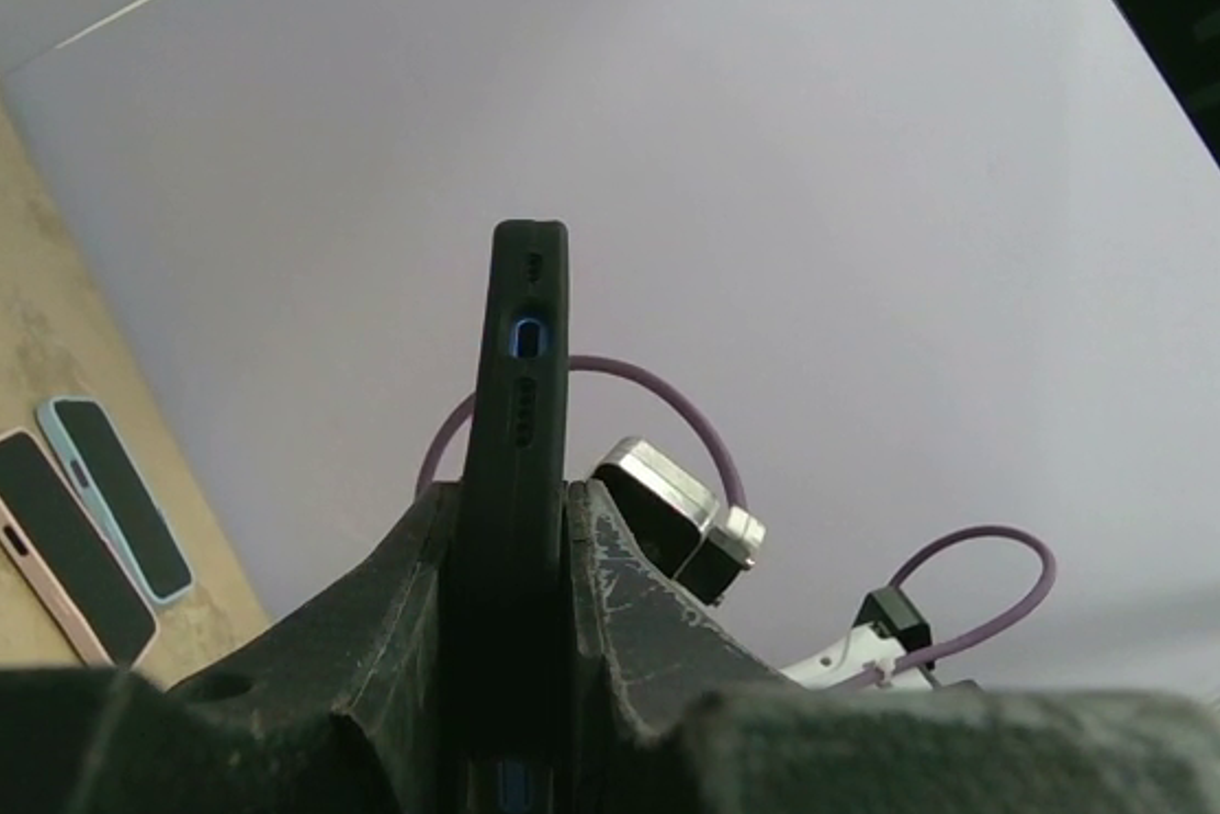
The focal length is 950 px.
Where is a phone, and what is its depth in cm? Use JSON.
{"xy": [75, 422], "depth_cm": 61.4}
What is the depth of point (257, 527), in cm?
81.5
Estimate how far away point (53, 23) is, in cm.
82.2
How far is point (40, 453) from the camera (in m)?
0.55
